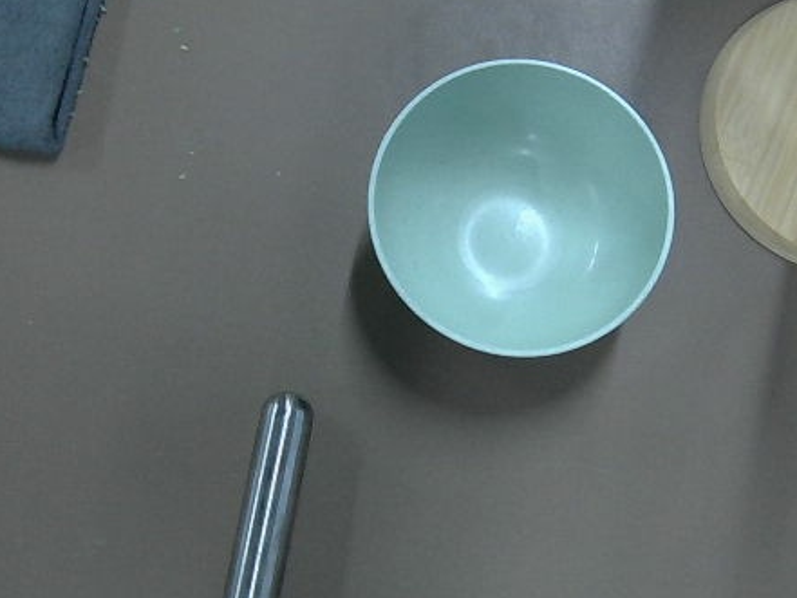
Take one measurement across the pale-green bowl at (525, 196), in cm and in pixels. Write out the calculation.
True size: about 13.3 cm
Edge pixels: (369, 208), (675, 208)
Size in pixels = 675 - 369 = 306 px
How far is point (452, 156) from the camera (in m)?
0.396
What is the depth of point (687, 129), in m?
0.431
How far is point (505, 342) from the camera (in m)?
0.371
